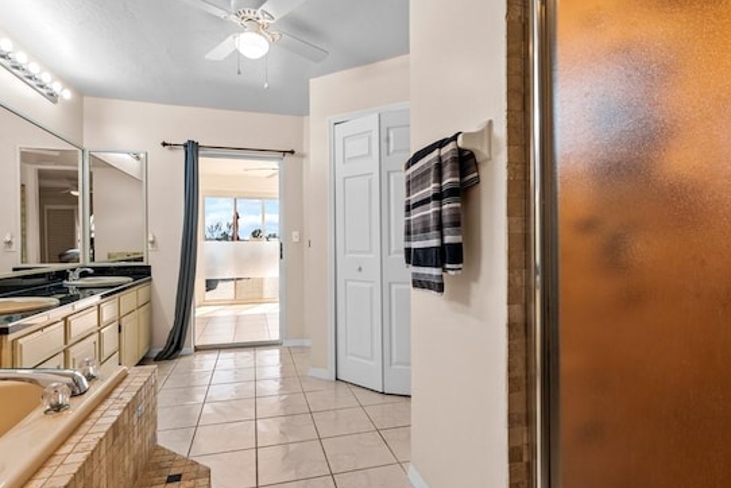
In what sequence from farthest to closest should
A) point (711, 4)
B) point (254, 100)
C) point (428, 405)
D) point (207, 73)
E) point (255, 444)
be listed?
point (254, 100) > point (207, 73) > point (255, 444) > point (428, 405) > point (711, 4)

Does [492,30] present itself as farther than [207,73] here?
No

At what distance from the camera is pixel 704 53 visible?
741 millimetres

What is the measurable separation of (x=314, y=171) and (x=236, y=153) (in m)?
1.26

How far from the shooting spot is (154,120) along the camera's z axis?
371 centimetres

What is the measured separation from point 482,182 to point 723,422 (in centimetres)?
84

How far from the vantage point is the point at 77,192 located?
3350 millimetres

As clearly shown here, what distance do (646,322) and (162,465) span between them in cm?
154

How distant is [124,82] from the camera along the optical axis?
10.5ft

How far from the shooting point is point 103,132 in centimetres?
357

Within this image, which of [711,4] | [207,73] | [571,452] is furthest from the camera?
[207,73]

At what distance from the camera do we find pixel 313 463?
6.43 feet

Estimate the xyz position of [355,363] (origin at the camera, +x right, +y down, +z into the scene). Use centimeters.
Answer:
(-8, 95, 303)

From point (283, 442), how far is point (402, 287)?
1.27m

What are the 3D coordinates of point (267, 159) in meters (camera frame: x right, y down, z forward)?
(-1.10, -0.95, 4.14)

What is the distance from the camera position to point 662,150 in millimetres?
820

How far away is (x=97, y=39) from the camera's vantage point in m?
2.48

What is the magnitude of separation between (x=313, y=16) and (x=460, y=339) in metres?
2.11

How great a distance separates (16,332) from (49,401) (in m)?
0.66

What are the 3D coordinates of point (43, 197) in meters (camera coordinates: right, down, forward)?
(-2.50, -0.36, 2.83)

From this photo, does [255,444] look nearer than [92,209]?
Yes

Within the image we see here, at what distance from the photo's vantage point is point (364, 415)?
8.21ft

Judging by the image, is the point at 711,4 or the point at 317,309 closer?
the point at 711,4
